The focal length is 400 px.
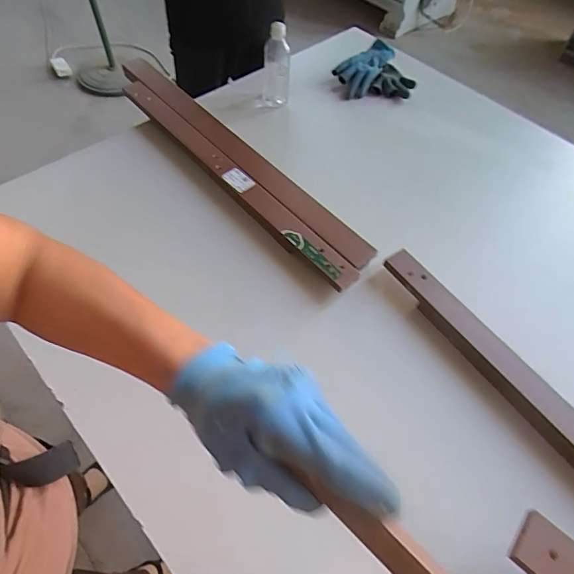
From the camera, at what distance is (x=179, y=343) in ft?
1.02

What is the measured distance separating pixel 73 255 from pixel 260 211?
48.3 centimetres

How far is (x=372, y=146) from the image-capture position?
1112mm

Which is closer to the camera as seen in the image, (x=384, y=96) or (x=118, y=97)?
(x=384, y=96)

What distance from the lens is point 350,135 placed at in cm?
109.5

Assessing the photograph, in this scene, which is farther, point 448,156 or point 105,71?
point 105,71

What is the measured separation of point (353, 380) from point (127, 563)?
899mm

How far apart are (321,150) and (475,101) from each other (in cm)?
41.2

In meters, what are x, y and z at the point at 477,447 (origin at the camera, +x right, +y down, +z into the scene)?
(0.286, 0.241, 0.602)

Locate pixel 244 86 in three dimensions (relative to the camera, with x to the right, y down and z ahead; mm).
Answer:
(-114, -534, 1070)

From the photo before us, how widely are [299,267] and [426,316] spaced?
0.24m

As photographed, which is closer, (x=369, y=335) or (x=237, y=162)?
(x=369, y=335)

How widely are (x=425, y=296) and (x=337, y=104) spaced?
62.5 centimetres

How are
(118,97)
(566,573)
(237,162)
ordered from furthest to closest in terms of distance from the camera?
1. (118,97)
2. (237,162)
3. (566,573)

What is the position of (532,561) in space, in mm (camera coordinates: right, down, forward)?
(263, 293, 430)

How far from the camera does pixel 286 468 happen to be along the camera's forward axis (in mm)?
248

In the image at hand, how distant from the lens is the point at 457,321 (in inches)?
26.89

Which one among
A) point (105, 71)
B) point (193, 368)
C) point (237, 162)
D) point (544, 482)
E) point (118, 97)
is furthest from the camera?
point (105, 71)

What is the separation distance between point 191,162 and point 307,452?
78.4 centimetres

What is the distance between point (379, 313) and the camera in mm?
673

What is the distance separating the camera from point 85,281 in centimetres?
33.1

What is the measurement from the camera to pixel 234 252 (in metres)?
0.85

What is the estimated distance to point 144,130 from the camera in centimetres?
96.9
